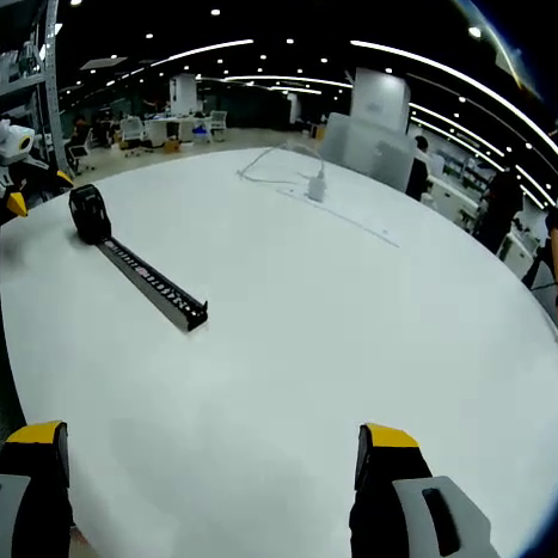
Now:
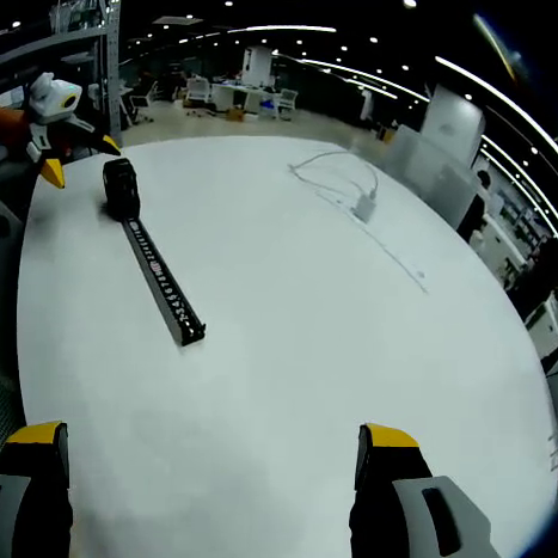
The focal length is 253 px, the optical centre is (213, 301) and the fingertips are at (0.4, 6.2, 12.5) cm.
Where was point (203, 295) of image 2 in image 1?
[194, 285]
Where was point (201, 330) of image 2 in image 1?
[203, 310]
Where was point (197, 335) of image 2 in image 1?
[201, 316]
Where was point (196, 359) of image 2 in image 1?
[202, 339]
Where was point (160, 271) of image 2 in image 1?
[147, 273]
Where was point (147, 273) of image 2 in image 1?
[134, 278]
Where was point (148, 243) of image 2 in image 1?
[128, 254]
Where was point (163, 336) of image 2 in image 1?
[163, 326]
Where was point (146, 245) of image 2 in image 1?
[126, 256]
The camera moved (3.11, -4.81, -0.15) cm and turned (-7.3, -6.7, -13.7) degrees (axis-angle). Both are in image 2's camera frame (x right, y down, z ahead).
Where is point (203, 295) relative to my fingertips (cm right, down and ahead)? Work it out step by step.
In image 1: (194, 285)
Lens distortion: small
With the camera's turn undone = (194, 285) rotated by (7.3, 6.7, 13.7) degrees = (232, 252)
Shift in y = 252 - 295 = -43 px
Pixels from centre = 252 - 301 = -49 px
Depth = (focal length × move down - pixels from centre × move ahead) / shift = (253 × (-4.81) - (-49) × (-0.15)) / (-43) = (-1216.93 - 7.35) / (-43) = -1224.28 / (-43) = 28.5 cm
Right of the camera = (x - centre x) × depth / focal length = (203 - 213) × 28.5 / 253 = -1.1 cm
Down from the camera = (y - centre y) × depth / focal length = (295 - 301) × 28.5 / 253 = -0.7 cm
Offset = (right, down, depth) - fingertips = (-1.1, -0.7, 28.5) - (0.4, 6.2, 12.5) = (-1.5, -6.9, 16.0) cm
Would closing now pinch that exact spot? no
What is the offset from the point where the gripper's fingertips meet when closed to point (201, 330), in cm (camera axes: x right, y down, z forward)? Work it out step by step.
In image 1: (203, 310)
Lens distortion: small
With the camera's turn undone = (203, 310) rotated by (7.3, 6.7, 13.7) degrees = (234, 279)
Shift in y = 279 - 330 = -51 px
Pixels from centre = 279 - 301 = -22 px
Depth = (focal length × move down - pixels from centre × move ahead) / shift = (253 × (-4.81) - (-22) × (-0.15)) / (-51) = (-1216.93 - 3.3) / (-51) = -1220.23 / (-51) = 23.9 cm
Right of the camera = (x - centre x) × depth / focal length = (201 - 213) × 23.9 / 253 = -1.1 cm
Down from the camera = (y - centre y) × depth / focal length = (330 - 301) × 23.9 / 253 = 2.7 cm
Offset = (right, down, depth) - fingertips = (-1.1, 2.7, 23.9) - (0.4, 6.2, 12.5) = (-1.5, -3.5, 11.4) cm
Would closing now pinch that exact spot? no
